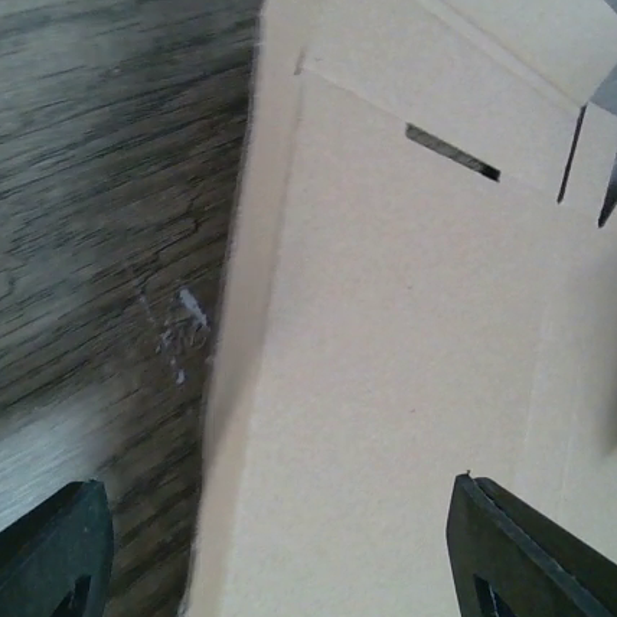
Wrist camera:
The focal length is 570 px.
Question: What's the horizontal offset of the cardboard at (436, 320) from the tool tip in this view, in inches?
Answer: Right 2.0 in.

Question: What depth does the camera see the cardboard at (436, 320) at, in inches?
Answer: 7.3 in.

